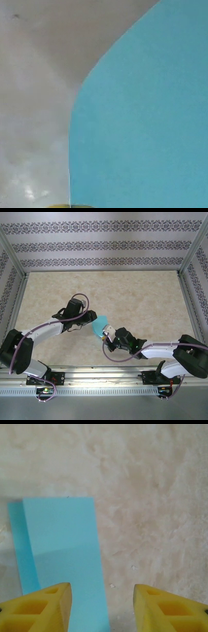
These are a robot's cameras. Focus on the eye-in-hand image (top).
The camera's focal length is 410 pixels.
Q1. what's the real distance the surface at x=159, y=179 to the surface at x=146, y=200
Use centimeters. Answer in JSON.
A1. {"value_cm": 1.0}

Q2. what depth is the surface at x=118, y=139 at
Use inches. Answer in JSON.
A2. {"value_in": 6.7}

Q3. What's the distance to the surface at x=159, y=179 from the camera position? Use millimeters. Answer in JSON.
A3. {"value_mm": 162}

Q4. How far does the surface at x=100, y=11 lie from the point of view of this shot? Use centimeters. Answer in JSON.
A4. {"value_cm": 20.2}

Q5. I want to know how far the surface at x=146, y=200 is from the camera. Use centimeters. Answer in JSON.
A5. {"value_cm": 15.8}

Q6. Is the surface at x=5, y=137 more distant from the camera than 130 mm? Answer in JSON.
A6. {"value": true}

